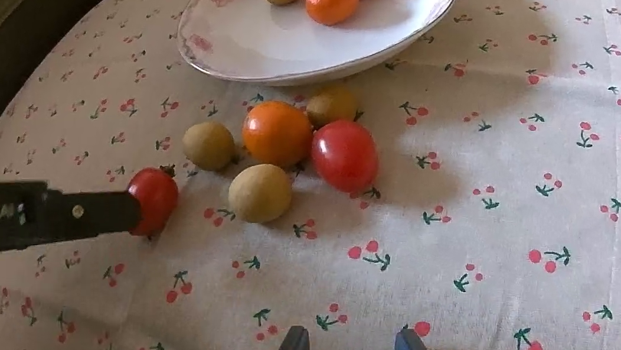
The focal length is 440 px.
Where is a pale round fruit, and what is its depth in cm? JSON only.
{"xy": [261, 192], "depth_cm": 19.7}
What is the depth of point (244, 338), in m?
0.19
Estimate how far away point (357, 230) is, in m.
0.20
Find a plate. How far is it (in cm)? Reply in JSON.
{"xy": [232, 35], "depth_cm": 27.7}
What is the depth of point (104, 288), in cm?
21.0
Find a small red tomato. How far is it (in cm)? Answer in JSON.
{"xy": [343, 146], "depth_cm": 19.7}
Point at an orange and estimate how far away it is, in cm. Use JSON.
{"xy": [330, 3], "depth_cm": 25.1}
